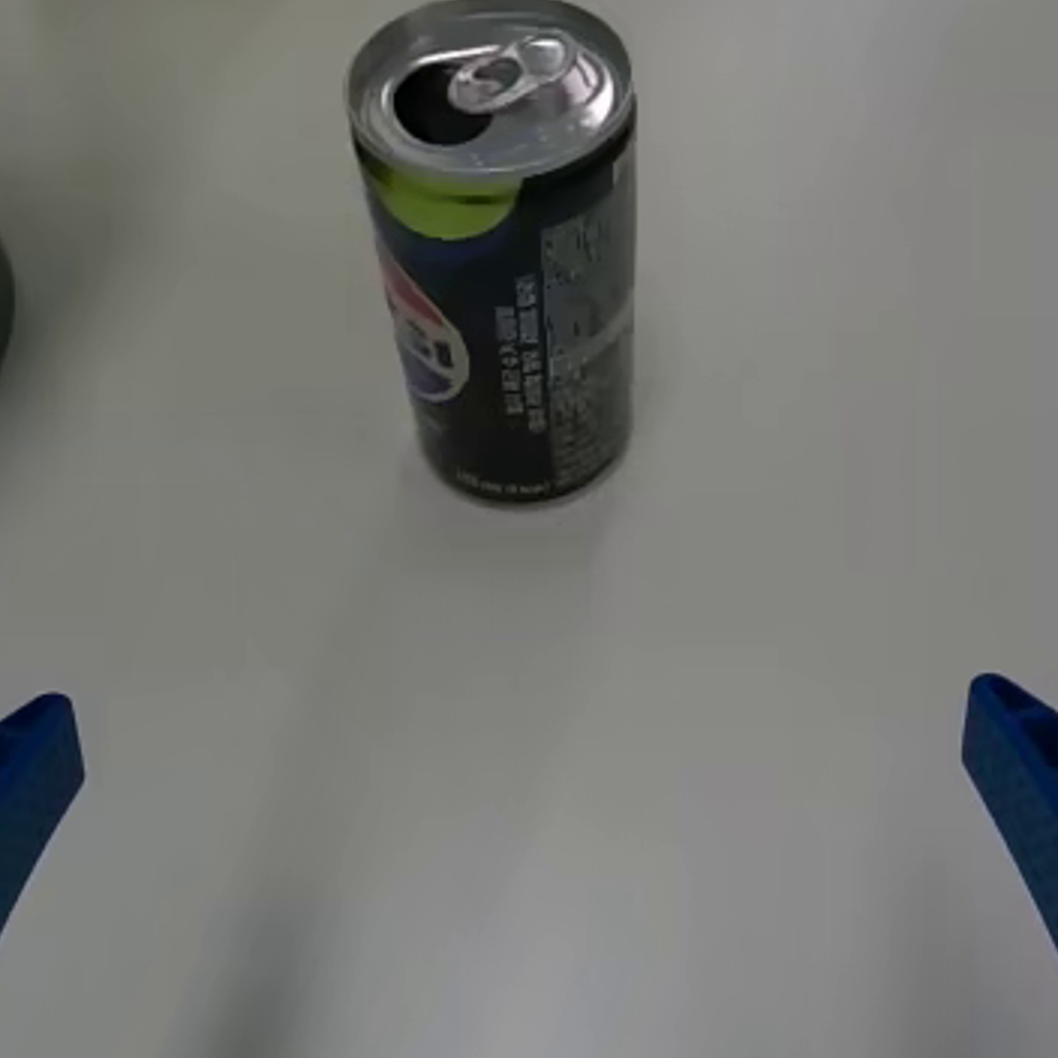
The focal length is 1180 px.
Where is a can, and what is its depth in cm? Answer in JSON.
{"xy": [500, 172], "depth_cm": 19.9}
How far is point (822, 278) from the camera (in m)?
0.318
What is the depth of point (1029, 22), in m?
0.381
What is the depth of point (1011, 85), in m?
0.363
